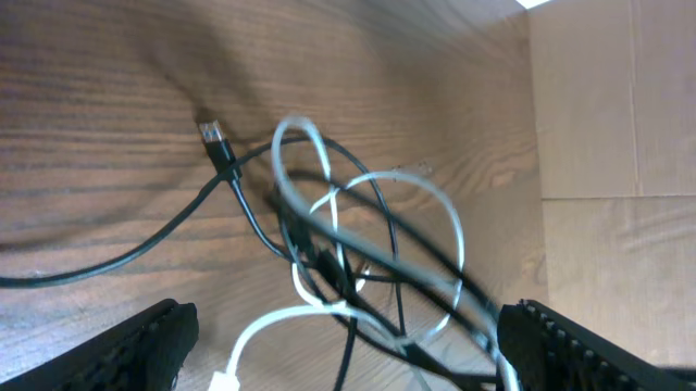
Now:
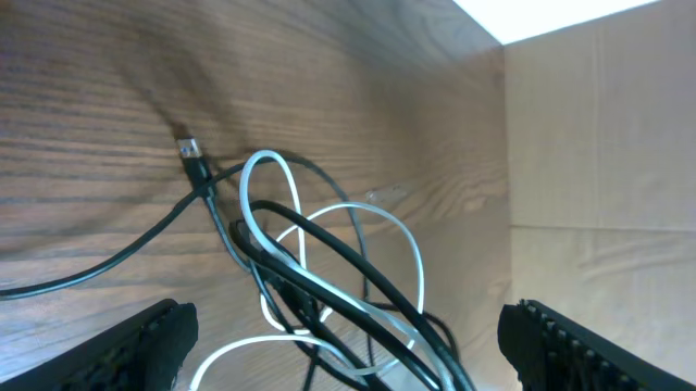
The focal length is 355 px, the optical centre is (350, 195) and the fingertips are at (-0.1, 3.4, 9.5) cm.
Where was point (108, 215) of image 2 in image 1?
[138, 203]
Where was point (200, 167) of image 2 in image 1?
[224, 150]
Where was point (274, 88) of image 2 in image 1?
[292, 67]
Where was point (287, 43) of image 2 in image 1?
[303, 21]
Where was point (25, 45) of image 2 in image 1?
[44, 37]
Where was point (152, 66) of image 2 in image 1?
[171, 52]
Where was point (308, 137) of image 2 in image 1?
[329, 116]
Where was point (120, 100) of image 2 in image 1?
[140, 87]
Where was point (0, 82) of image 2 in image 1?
[26, 75]
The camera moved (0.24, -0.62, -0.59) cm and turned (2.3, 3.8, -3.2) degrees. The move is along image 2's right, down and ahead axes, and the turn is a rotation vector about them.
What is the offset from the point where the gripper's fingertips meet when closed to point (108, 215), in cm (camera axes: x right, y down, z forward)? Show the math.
Match in image 1: (138, 203)
Lens distortion: small, but there's too little parallax to triangulate reliably
Depth by eye ≈ 19.5 cm
Right of the camera ≈ -13.5 cm
Down from the camera ≈ 1.1 cm
Offset = (right, down, depth) - fingertips = (-13.5, 1.1, 19.5) - (-0.1, 3.4, 9.5) = (-13.4, -2.3, 10.0) cm
Between the fingers? no
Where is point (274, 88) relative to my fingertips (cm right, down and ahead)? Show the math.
Match in image 1: (292, 67)
Lens distortion: small
With the camera's turn undone = (292, 67) rotated by (-2.3, -3.8, 3.2) degrees = (275, 78)
Shift in y = 78 - 88 = -10 px
Pixels from centre = 78 - 195 = -117 px
Depth = (focal length × move down - pixels from centre × move ahead) / shift = (355 × (-0.62) - (-117) × (-0.59)) / (-10) = (-220.1 - 69.03) / (-10) = -289.13 / (-10) = 28.9 cm
Right of the camera = (x - centre x) × depth / focal length = (274 - 350) × 28.9 / 355 = -6.2 cm
Down from the camera = (y - centre y) × depth / focal length = (88 - 195) × 28.9 / 355 = -8.7 cm
Offset = (right, down, depth) - fingertips = (-6.2, -8.7, 28.9) - (-0.1, 3.4, 9.5) = (-6.1, -12.1, 19.4) cm
Between the fingers? no
